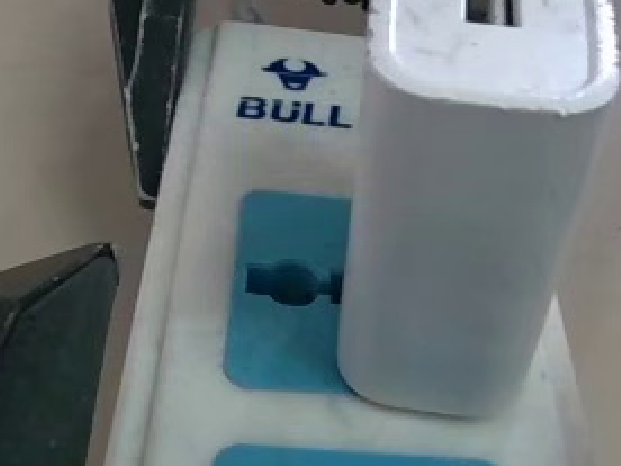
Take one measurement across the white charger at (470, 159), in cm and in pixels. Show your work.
Real size: about 2.2 cm
Endpoints: (357, 149), (588, 171)
Size in the image = sqrt((588 - 357)^2 + (171 - 149)^2) = 232 px
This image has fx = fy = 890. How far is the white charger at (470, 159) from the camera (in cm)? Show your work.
Distance from the camera = focal length * real size / size in the image = 890 * 2.2 / 232 = 8.4 cm
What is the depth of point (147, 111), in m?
0.148
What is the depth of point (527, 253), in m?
0.089
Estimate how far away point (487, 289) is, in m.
0.092
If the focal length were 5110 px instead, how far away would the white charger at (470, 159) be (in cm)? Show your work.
Distance from the camera = focal length * real size / size in the image = 5110 * 2.2 / 232 = 48.5 cm
